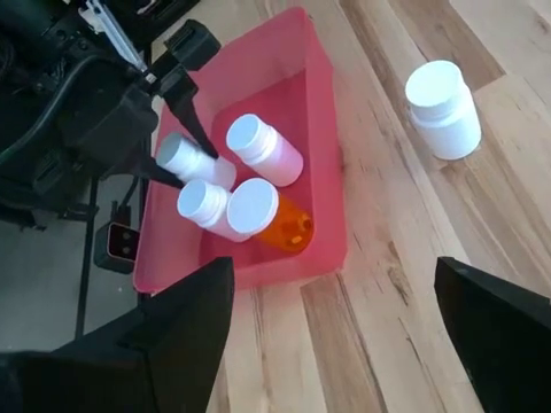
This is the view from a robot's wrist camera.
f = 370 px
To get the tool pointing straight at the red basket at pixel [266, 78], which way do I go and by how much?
left 5.5cm and up 4.4cm
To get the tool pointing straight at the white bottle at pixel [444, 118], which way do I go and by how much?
right 8.0cm and up 2.5cm
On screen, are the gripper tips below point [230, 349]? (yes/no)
no
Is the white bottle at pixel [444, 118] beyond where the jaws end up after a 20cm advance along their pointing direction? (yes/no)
no
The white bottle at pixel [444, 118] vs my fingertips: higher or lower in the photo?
higher
